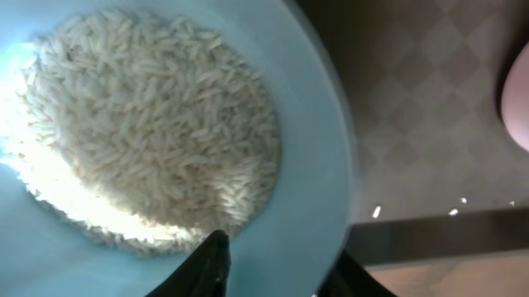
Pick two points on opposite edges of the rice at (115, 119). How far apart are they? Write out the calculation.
True size ≈ 8.6 cm
Edge pixels: (14, 77), (272, 184)
Size in pixels = √((272 − 14)² + (184 − 77)²) = 279 px
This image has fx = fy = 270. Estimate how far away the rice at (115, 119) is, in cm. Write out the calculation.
Distance from the camera = focal length × true size ÷ size in pixels = 270 × 8.6 ÷ 279 = 8.3 cm
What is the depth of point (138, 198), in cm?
9.5
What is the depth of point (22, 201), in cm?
8.9
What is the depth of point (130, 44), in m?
0.079
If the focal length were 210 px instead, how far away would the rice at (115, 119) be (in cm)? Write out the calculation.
Distance from the camera = focal length × true size ÷ size in pixels = 210 × 8.6 ÷ 279 = 6.5 cm
